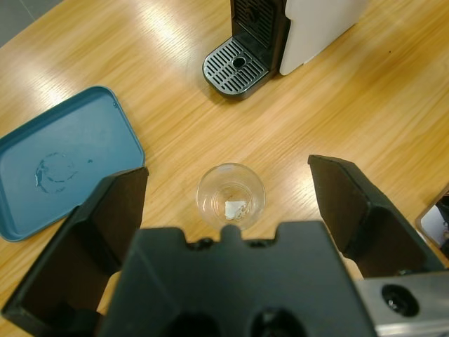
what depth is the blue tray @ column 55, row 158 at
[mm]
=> 316mm
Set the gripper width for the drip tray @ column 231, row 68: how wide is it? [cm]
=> 8.5cm
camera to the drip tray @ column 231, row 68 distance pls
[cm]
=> 30.5cm
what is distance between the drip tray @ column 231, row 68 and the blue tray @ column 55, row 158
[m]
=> 0.300m
